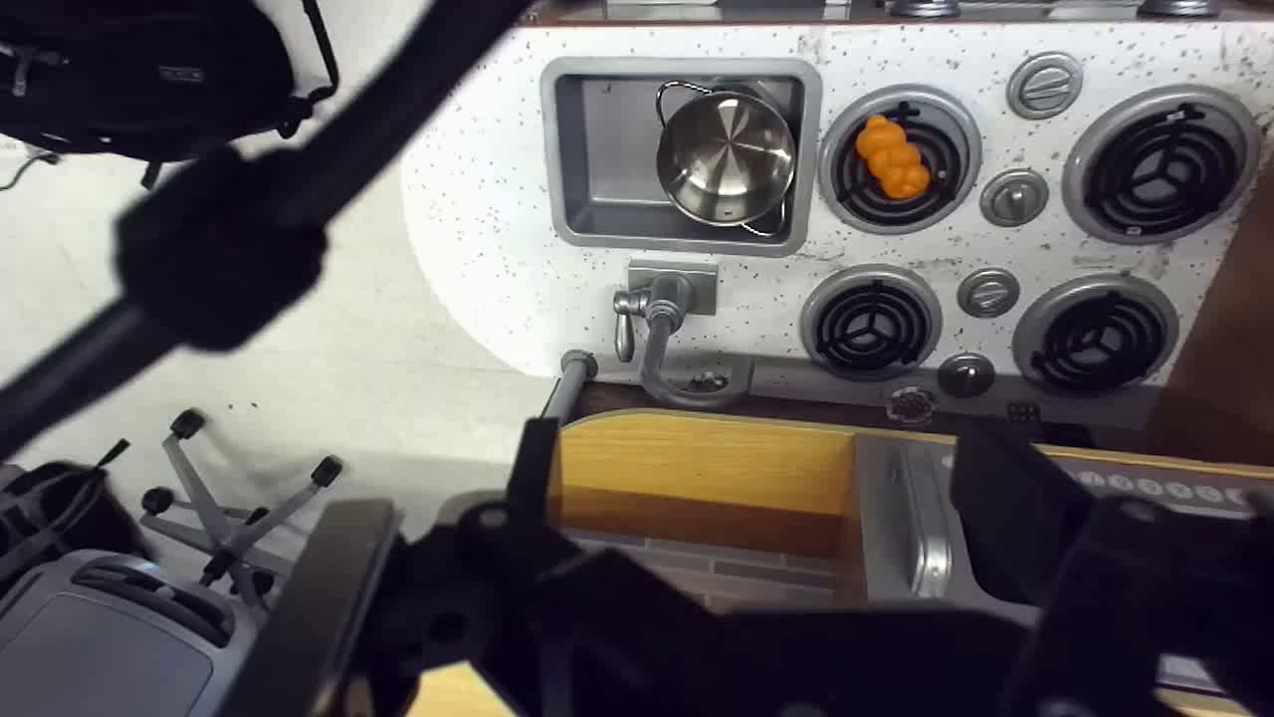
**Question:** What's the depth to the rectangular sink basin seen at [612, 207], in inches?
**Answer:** 31.4 in

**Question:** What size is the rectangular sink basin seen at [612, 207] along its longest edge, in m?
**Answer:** 0.255 m

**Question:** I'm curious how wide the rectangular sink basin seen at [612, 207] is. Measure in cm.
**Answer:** 18.0 cm

